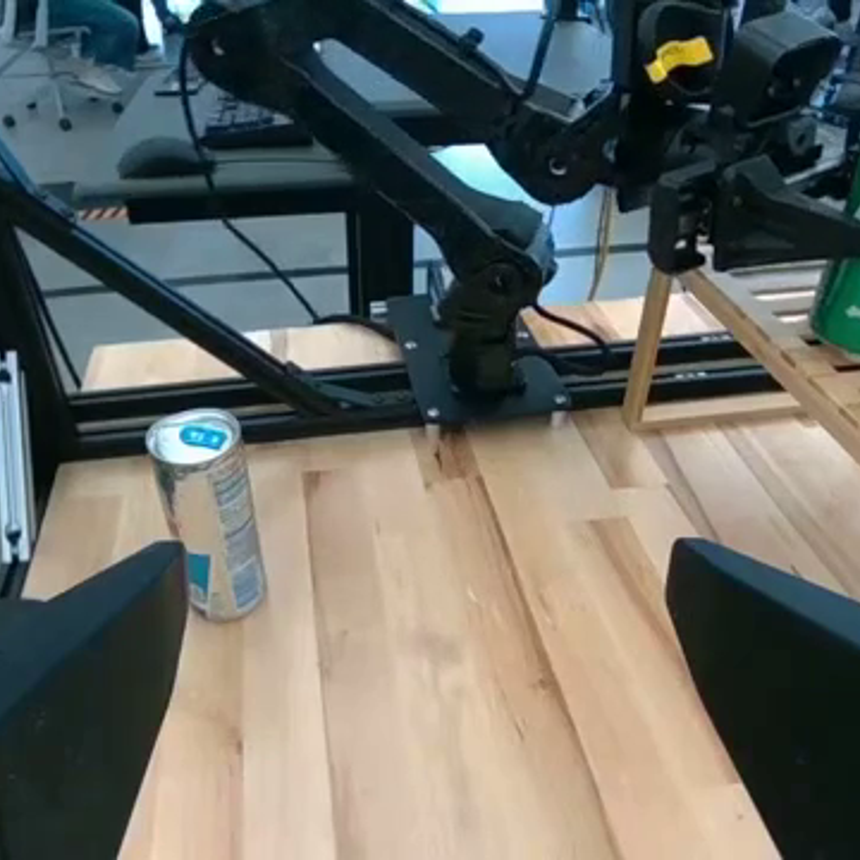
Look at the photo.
Q: how far are the fingertips from the loose can at (x=204, y=517)? Answer in a sentence. Answer: Distance is 34.5 cm.
